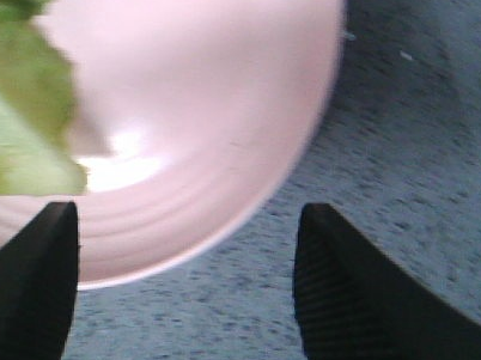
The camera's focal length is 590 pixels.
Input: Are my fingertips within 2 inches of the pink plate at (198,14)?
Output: No.
